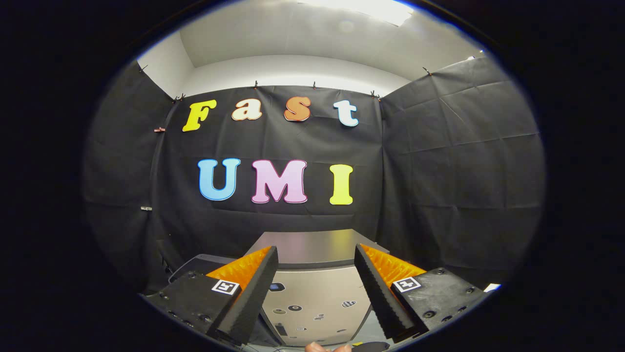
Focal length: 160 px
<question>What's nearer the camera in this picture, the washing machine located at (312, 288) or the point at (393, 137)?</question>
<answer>The washing machine located at (312, 288)</answer>
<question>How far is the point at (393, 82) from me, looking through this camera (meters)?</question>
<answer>1.422 meters</answer>
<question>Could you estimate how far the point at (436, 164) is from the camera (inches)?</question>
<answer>26.5 inches</answer>
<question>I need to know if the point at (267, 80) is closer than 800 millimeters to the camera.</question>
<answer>No</answer>
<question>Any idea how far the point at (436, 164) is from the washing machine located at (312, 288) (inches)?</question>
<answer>33.2 inches</answer>
